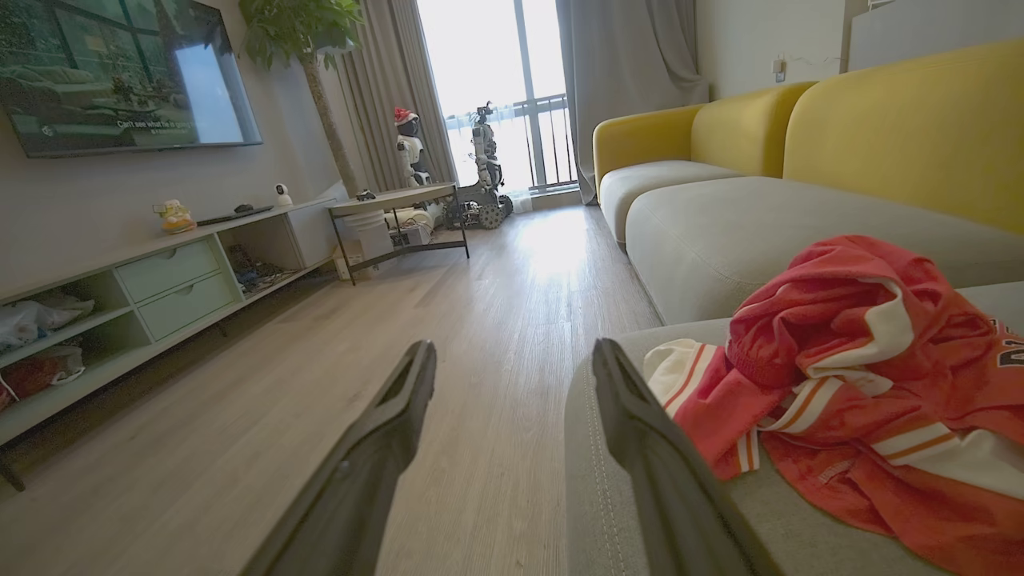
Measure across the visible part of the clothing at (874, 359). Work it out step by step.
True span ≈ 17.4 cm
Endpoints: (816, 505), (917, 255)
Span in pixels = √((917 − 816)² + (505 − 255)²) = 270 px
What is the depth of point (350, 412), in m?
1.098
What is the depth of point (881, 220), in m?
0.771
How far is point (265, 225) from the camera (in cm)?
213.9
